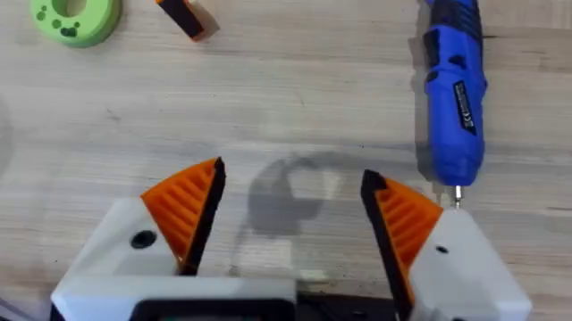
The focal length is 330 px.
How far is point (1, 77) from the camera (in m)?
0.360
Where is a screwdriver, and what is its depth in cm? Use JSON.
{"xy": [456, 81], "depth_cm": 29.6}
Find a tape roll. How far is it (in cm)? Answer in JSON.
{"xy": [80, 30], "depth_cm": 33.7}
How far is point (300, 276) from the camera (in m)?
0.340
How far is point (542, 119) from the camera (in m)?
0.331
